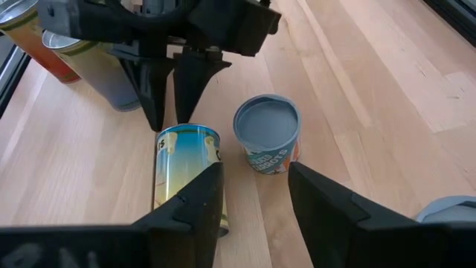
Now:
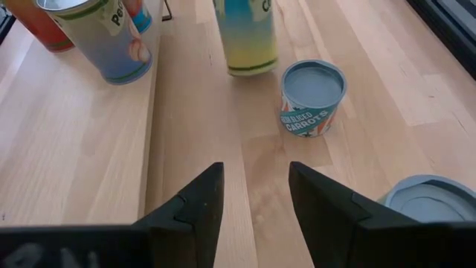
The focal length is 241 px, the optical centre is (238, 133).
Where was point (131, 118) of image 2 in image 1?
[139, 145]
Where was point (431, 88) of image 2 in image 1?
[455, 89]
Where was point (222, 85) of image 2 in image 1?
[230, 102]
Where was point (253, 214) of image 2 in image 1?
[269, 238]
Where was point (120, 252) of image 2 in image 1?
on the gripper
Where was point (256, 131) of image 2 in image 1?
hidden
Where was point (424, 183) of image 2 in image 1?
[460, 205]
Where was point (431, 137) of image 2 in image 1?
[460, 143]
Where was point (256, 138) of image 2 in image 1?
hidden
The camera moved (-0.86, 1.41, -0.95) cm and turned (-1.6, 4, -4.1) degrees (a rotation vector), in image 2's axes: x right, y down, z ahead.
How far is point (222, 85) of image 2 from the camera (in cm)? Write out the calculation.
Match in image 1: (230, 102)
Lens distortion: small
With the camera's turn undone = (230, 102) rotated by (1.6, -4, 4.1) degrees = (216, 94)
Parallax in y = 94 − 85 = 9 px, too small to triangulate
Depth by eye ≈ 33.3 cm
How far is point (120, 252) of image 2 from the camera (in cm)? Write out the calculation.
Match in image 1: it moves with the camera, so can't triangulate
Depth by eye ≈ 3.4 cm
